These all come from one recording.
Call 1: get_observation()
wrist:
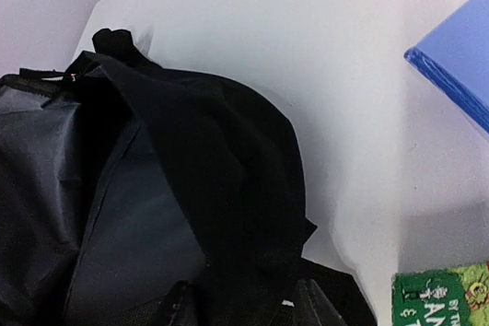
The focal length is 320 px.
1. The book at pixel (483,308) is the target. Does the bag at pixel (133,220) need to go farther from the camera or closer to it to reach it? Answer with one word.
closer
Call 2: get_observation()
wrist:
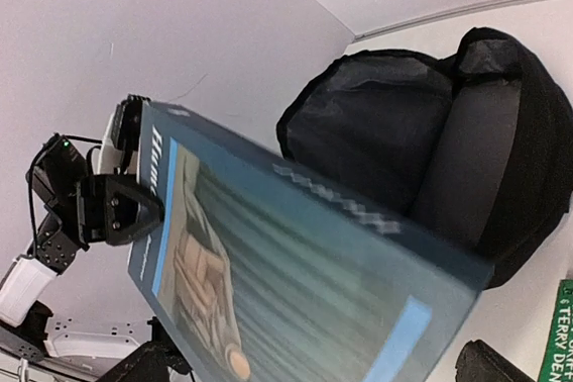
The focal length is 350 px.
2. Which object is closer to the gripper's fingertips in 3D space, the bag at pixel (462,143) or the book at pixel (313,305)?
book
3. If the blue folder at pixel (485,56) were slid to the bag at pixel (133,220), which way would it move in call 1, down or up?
down
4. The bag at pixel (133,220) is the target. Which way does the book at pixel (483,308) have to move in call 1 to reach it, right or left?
left
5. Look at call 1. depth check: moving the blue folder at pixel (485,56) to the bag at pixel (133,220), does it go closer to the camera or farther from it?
farther
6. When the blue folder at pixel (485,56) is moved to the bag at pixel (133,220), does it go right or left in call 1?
left
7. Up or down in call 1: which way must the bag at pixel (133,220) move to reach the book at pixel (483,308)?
down
